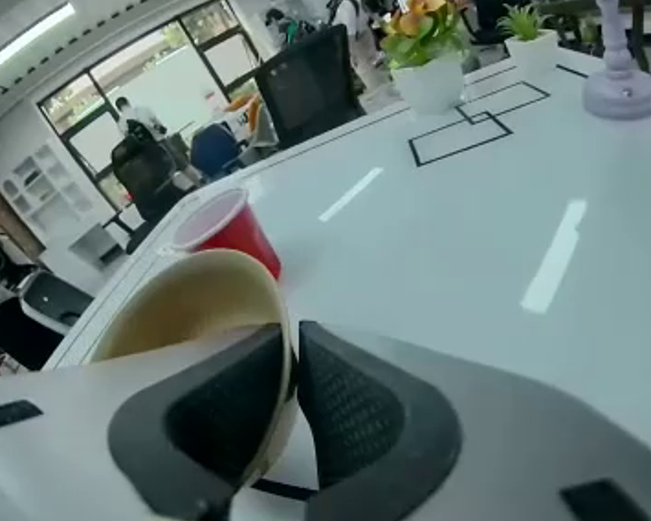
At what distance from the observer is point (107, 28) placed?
7.178 ft

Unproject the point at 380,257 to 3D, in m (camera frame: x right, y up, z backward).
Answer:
(0.040, 0.001, -0.207)

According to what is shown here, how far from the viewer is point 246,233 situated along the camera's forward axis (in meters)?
0.198

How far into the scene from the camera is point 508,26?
0.772 feet

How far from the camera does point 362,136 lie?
371mm

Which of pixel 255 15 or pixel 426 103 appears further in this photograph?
pixel 255 15

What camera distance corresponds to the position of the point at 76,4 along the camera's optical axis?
1425 millimetres

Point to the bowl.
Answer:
(182, 318)

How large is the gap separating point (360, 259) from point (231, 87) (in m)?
4.673

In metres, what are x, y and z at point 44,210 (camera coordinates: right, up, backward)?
(-3.756, 0.450, -2.619)

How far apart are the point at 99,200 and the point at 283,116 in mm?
3719

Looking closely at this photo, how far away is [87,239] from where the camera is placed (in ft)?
10.272

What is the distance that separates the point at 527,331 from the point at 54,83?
4.924 meters

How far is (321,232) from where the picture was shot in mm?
262

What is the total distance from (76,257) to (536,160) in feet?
14.598

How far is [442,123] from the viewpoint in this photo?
0.289 meters

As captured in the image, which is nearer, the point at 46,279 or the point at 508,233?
the point at 508,233

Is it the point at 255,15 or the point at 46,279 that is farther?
the point at 255,15

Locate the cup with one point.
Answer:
[224, 228]
